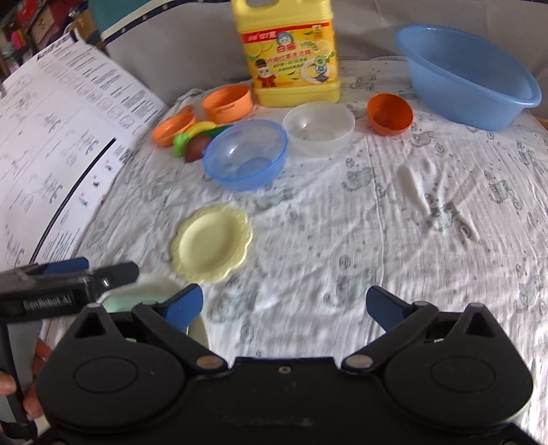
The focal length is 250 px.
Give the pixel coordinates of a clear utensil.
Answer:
(411, 185)

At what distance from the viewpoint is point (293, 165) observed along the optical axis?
0.315 m

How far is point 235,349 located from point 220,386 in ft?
0.563

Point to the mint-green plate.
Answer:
(137, 294)

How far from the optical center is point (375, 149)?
306 mm

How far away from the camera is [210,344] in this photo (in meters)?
0.206

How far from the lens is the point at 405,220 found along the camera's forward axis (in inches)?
9.52

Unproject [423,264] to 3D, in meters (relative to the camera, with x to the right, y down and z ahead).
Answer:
(0.130, 0.035, 0.210)

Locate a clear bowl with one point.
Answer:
(319, 128)

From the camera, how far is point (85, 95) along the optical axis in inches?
16.63

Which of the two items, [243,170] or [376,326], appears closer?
[376,326]

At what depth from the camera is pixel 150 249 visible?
288 mm

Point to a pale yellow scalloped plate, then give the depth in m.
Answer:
[212, 241], 0.273 m

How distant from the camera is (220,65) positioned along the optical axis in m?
0.501

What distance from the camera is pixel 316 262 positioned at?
0.774 feet

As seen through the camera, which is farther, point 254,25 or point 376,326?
point 254,25

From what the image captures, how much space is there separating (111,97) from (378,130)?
24.58 inches

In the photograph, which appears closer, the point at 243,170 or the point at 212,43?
the point at 243,170

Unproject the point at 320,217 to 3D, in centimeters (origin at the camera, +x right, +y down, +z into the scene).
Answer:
(3.8, -0.9, 26.4)

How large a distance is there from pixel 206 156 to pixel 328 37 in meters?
0.251

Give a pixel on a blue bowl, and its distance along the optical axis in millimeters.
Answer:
(247, 154), 341 millimeters

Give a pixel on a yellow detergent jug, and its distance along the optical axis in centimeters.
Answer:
(288,51), 32.1 centimeters

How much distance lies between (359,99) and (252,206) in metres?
0.268
